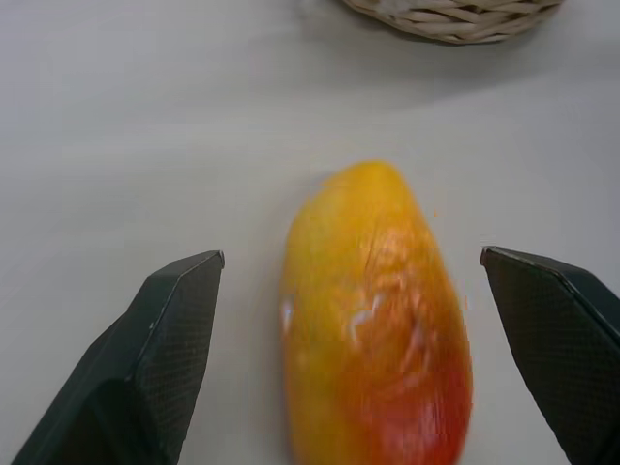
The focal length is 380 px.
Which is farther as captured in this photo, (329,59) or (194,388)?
(329,59)

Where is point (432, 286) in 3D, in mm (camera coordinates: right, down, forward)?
(34, 15, 106)

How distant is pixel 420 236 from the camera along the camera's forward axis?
0.381 ft

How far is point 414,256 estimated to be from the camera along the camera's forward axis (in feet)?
0.360

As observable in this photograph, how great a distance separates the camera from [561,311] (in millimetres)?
70

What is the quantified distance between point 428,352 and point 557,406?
30mm

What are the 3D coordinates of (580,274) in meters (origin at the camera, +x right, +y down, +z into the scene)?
(0.052, 0.008, 0.073)

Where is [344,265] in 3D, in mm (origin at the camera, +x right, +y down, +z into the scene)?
(10, 9, 109)

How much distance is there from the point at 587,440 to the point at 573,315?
0.82 inches

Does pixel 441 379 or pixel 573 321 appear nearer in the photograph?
pixel 573 321

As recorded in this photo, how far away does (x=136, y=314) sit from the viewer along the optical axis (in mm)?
65

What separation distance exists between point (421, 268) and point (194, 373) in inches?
2.60

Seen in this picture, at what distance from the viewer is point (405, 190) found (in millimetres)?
135

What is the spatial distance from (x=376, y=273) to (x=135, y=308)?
0.062m

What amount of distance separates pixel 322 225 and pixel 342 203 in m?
0.010

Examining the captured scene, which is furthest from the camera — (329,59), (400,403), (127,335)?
(329,59)

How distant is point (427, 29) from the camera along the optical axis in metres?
0.212

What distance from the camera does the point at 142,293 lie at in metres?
0.070

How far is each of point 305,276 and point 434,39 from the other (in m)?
0.185

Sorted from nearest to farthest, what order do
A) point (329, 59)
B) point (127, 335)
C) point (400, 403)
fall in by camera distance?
point (127, 335) → point (400, 403) → point (329, 59)

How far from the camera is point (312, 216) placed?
129mm

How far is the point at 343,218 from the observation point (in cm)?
12.0
